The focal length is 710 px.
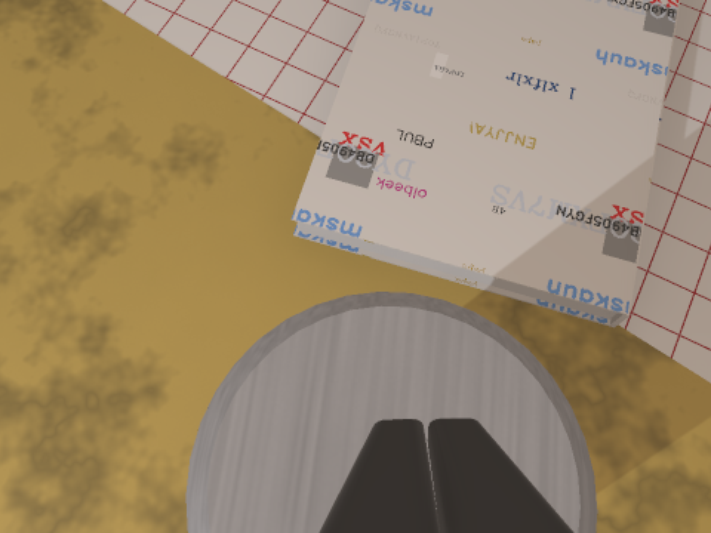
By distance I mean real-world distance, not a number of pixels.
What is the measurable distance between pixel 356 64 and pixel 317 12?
0.140 feet

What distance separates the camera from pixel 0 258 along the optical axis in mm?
252

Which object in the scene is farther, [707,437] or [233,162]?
[233,162]

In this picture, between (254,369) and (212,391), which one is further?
(212,391)

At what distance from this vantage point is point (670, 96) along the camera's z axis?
0.286 metres

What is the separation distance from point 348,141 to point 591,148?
8.8 centimetres

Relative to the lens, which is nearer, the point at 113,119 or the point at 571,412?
the point at 571,412

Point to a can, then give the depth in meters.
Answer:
(362, 378), 0.117 meters

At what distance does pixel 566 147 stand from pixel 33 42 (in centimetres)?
21.4

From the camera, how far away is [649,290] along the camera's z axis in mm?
255

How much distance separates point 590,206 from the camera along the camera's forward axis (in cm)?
25.1

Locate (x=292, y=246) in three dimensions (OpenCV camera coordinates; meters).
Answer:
(-0.023, -0.007, 0.257)

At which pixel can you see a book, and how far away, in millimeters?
(498, 145), 258 millimeters

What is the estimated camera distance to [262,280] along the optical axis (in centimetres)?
25.2

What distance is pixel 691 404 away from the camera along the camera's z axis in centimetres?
24.1

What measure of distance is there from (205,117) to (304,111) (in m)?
0.039

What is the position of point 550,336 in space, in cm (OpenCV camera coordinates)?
(6.8, 2.4, 24.8)

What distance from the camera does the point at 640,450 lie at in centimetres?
23.5

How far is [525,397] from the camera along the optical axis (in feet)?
0.382
